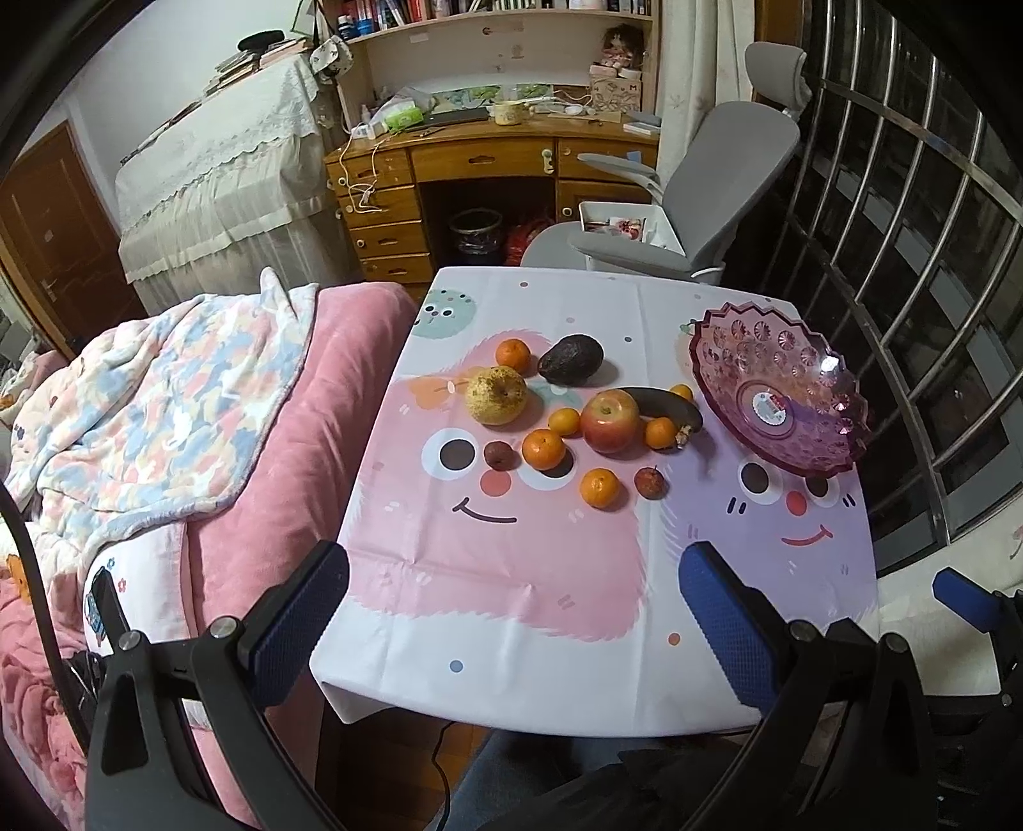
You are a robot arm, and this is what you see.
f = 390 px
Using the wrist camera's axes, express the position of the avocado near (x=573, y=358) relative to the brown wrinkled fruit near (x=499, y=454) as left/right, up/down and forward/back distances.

right: 0.087 metres, up: 0.110 metres, forward: 0.032 metres

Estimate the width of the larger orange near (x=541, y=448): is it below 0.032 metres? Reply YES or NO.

NO

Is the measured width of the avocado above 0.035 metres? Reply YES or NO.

YES

